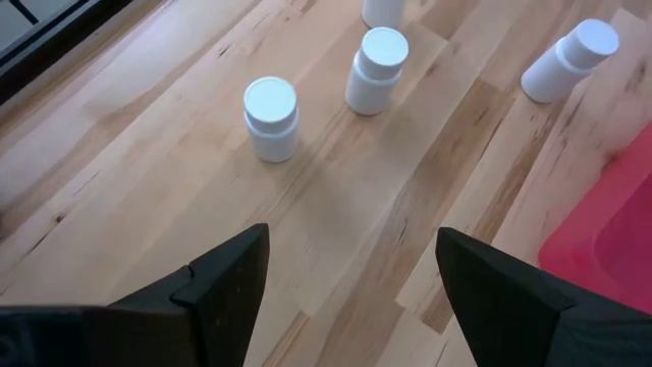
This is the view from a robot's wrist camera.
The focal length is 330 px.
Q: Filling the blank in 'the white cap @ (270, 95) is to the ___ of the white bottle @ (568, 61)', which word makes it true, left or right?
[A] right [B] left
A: B
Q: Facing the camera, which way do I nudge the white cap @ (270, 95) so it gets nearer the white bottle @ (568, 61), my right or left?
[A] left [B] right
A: A
